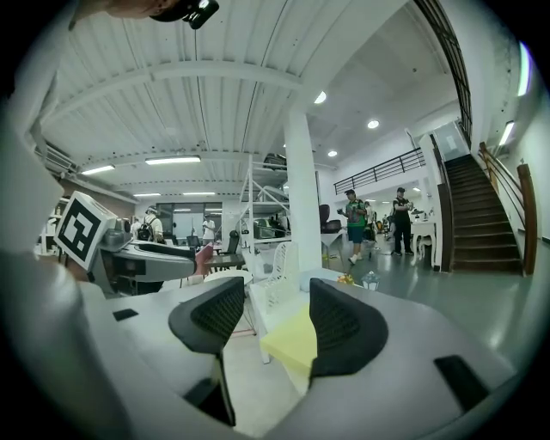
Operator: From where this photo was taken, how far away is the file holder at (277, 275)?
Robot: Maybe 657 millimetres.
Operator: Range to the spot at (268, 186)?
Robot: Close to 1635 millimetres.
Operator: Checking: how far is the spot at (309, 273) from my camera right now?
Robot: It's roughly 887 millimetres from the lens.
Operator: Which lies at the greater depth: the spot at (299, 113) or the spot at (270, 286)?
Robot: It's the spot at (299, 113).
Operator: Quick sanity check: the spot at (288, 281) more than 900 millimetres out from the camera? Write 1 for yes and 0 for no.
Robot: 0
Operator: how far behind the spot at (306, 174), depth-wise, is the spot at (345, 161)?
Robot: Close to 5721 millimetres.
